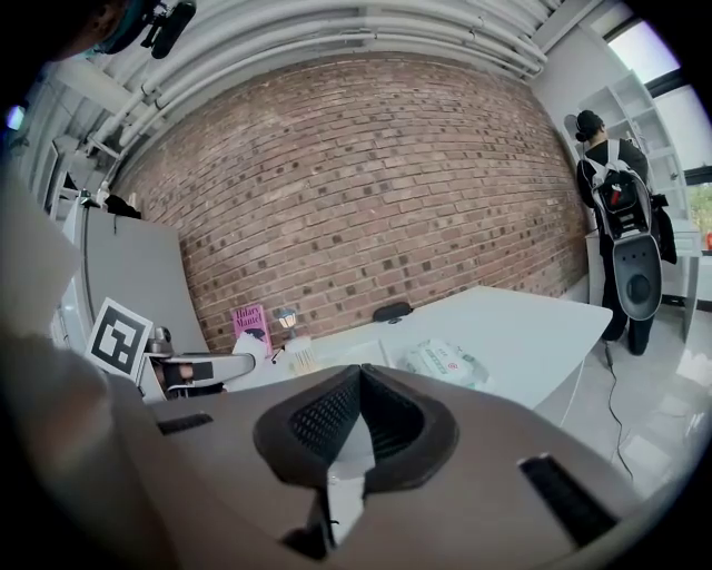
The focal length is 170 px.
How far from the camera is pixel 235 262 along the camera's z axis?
696 millimetres

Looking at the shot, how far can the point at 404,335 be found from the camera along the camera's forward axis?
538mm

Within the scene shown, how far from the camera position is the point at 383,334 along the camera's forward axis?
1.944 feet

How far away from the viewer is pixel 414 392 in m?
0.068

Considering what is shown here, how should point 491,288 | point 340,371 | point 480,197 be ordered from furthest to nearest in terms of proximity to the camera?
point 480,197
point 491,288
point 340,371

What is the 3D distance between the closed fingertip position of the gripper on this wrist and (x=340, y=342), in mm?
563

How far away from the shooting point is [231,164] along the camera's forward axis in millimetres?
650

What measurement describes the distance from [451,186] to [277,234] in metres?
0.883

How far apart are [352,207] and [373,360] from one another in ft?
2.074

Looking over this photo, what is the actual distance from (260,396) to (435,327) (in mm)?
546

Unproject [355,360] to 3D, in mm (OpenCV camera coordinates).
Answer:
(-11, 163, 337)

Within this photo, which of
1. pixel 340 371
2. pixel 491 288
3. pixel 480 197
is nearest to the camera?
pixel 340 371

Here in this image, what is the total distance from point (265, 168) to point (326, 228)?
45.4cm

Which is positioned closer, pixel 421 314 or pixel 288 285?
pixel 421 314

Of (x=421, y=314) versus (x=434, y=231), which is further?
(x=434, y=231)

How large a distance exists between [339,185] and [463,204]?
627mm

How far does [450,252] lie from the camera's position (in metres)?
0.759

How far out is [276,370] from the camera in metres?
0.526

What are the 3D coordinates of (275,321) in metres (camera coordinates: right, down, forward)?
(-0.400, 0.180, 0.730)

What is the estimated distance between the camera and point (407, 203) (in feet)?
2.388

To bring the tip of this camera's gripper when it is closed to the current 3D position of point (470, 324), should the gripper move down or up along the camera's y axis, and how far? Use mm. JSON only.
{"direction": "down", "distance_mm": 75}

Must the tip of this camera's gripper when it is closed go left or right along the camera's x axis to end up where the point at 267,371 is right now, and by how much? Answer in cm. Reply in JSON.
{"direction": "left", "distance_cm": 33.4}

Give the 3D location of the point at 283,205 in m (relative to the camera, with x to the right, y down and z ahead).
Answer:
(-0.355, -0.354, 0.691)

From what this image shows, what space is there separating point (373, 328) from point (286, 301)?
0.406 m

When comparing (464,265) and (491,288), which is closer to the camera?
(491,288)

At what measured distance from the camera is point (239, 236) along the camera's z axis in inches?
27.07

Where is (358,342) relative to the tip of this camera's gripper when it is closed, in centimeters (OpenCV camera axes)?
(0.0, 16.4, 48.7)
